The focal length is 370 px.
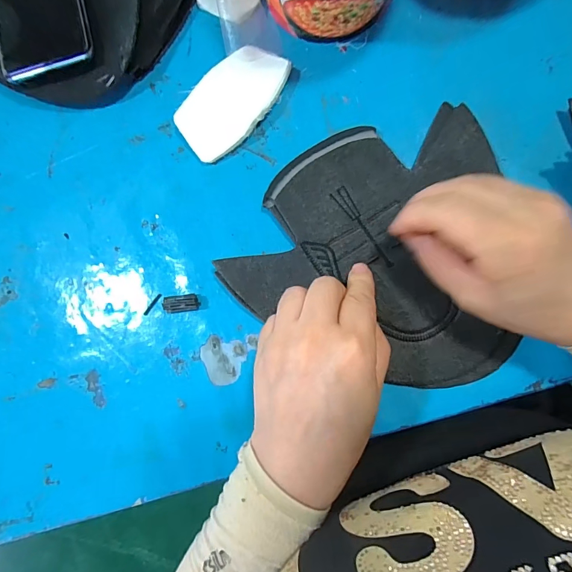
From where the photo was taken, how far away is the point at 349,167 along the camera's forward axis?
269mm

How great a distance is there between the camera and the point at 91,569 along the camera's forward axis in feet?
3.273

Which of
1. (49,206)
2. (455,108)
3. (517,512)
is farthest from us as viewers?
(49,206)

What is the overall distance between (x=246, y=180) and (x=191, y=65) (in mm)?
107

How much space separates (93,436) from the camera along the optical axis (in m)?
0.279

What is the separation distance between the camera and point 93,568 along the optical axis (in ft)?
3.268

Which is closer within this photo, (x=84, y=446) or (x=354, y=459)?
(x=354, y=459)

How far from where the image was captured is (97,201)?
293mm

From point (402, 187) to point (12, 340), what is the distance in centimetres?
32.1

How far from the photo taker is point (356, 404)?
197 millimetres

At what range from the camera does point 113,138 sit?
29.4 centimetres

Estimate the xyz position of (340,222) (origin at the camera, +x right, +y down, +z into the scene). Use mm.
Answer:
(40, -47, 268)

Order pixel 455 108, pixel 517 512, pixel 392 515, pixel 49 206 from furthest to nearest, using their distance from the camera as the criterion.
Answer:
pixel 49 206 → pixel 455 108 → pixel 392 515 → pixel 517 512

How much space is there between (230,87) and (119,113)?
94 millimetres

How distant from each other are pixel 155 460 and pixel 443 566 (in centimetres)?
20.3

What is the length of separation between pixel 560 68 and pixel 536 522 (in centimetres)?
29.9

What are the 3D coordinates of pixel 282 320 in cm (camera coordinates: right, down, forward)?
(-0.2, 2.2, 22.6)

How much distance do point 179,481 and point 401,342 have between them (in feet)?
0.629

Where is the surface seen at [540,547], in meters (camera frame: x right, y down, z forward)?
(0.104, 0.106, 0.149)

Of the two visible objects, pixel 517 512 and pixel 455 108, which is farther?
pixel 455 108

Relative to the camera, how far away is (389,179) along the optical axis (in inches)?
10.43

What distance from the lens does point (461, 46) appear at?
0.277 metres

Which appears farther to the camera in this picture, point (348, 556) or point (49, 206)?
point (49, 206)
